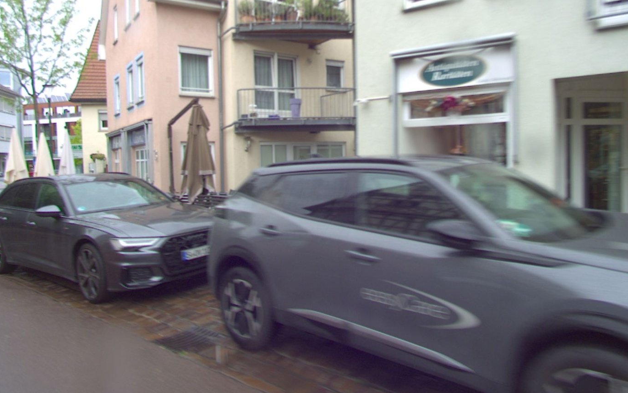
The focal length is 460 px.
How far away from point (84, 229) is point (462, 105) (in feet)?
18.0

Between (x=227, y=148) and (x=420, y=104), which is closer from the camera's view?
(x=420, y=104)

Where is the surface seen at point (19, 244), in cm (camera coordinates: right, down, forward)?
(-416, 65, 650)

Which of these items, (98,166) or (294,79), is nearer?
(294,79)

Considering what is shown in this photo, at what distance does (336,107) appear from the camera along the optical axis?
51.2 ft

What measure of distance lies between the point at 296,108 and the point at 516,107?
7.85 metres

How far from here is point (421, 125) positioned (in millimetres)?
7426

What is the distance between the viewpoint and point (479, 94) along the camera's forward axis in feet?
22.7

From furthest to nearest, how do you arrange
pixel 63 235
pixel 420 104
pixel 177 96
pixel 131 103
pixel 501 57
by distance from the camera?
pixel 131 103 → pixel 177 96 → pixel 420 104 → pixel 501 57 → pixel 63 235

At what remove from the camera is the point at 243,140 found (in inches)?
546

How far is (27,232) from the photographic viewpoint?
6.14 meters

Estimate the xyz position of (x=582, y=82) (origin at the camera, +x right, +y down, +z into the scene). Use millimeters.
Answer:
(4484, -1842, 7536)

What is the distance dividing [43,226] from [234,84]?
8.58 m

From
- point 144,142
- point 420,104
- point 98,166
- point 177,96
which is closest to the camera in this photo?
point 420,104

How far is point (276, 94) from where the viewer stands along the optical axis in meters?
14.5

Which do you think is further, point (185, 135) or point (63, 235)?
point (185, 135)

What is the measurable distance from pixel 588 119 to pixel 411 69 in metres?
3.09

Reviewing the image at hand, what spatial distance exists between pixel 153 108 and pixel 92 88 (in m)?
19.0

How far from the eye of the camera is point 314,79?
49.9 ft

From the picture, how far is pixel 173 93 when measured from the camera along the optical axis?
13.2 metres

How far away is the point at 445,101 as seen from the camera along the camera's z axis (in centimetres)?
716

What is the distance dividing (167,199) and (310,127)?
7516 mm

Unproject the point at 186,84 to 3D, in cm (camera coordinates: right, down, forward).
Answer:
(-391, -334, 1382)
